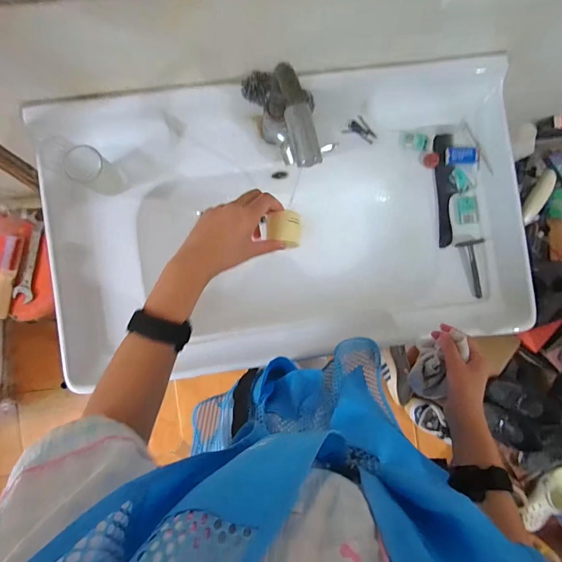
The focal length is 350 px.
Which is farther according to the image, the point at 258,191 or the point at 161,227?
the point at 161,227

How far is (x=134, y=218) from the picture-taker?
2.030 feet

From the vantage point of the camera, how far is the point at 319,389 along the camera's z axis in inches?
19.16

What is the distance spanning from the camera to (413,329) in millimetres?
624

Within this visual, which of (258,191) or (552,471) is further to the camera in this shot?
(552,471)

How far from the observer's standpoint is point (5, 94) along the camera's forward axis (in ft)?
2.171

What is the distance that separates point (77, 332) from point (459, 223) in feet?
2.257

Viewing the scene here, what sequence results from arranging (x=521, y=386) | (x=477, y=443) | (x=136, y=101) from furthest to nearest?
(x=521, y=386)
(x=136, y=101)
(x=477, y=443)

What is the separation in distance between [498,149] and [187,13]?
0.541 metres

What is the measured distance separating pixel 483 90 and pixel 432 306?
0.383 m

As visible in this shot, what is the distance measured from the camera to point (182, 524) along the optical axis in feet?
0.645

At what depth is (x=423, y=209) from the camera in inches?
25.59

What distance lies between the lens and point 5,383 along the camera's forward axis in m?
1.284

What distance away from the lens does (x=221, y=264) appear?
0.402m

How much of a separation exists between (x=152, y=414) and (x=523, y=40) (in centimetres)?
75.6

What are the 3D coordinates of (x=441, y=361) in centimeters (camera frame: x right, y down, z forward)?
(23.3, 11.6, 51.0)

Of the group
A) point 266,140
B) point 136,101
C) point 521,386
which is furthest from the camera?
point 521,386

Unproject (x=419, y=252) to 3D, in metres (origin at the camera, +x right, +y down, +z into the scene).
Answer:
(0.258, -0.052, 0.658)

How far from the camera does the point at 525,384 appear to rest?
1.194 meters

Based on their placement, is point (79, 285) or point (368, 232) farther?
point (368, 232)

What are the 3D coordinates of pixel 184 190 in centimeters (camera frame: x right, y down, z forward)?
(-17.5, -16.4, 64.1)

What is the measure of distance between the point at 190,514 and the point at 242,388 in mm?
338

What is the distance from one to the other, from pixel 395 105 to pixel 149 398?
1.957 ft
